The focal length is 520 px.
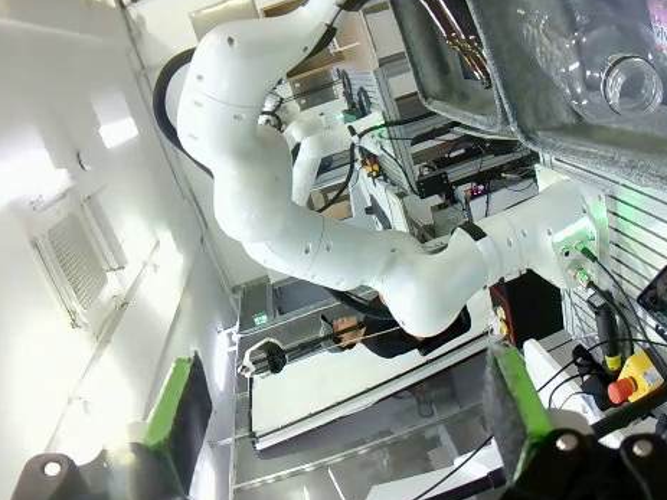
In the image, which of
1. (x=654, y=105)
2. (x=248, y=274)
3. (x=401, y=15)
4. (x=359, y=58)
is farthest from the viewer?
(x=248, y=274)

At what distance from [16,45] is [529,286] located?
3248 mm

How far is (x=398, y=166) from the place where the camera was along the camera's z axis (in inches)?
85.07

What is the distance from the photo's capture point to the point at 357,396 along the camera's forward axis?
11.984ft

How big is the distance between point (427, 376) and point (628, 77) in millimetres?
3381

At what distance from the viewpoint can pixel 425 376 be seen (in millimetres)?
3590

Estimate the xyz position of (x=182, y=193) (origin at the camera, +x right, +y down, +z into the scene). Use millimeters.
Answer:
(-1625, -595, 5395)

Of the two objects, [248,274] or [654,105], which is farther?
[248,274]

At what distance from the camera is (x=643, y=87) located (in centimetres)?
38.9

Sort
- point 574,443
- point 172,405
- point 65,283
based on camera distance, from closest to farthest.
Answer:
1. point 574,443
2. point 172,405
3. point 65,283

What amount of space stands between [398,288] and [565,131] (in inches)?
16.21

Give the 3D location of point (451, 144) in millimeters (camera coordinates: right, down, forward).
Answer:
(617, -546, 2627)

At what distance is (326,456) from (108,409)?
163.6cm

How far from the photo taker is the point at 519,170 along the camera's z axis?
7.542 feet

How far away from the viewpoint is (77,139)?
3.232 meters

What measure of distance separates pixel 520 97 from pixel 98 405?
2538 millimetres

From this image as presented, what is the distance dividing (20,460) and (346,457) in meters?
2.272

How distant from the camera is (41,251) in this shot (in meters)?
2.381

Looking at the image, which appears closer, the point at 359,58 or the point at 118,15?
the point at 359,58

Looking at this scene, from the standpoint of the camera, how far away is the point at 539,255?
2.824ft

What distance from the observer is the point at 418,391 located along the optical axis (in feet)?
12.415

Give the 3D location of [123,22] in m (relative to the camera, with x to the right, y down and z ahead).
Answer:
(-2.327, -2.489, 5.019)

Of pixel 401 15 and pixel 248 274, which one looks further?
pixel 248 274
